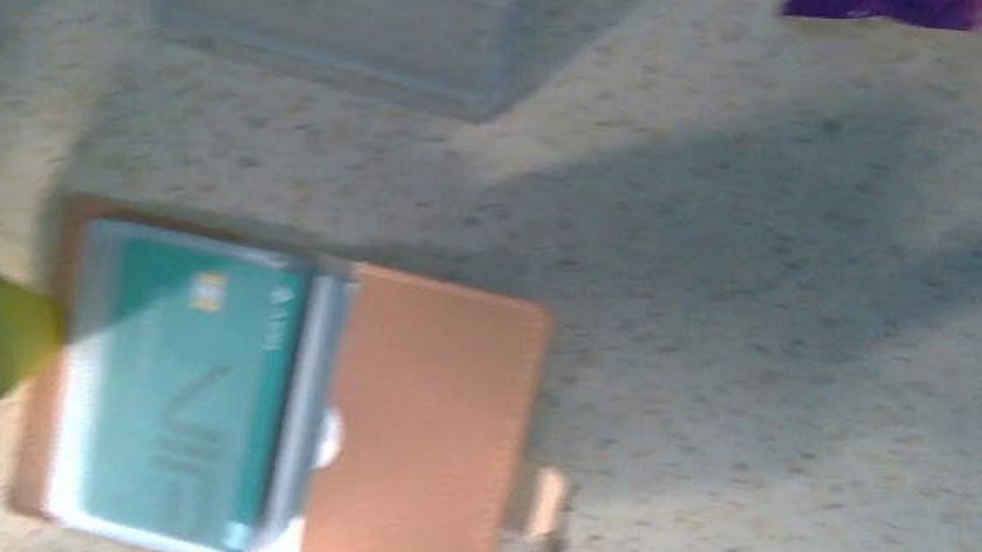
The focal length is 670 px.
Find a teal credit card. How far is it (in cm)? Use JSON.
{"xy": [197, 323], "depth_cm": 19.6}
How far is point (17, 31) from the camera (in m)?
0.20
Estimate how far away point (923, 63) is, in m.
0.19
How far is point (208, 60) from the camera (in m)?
0.20
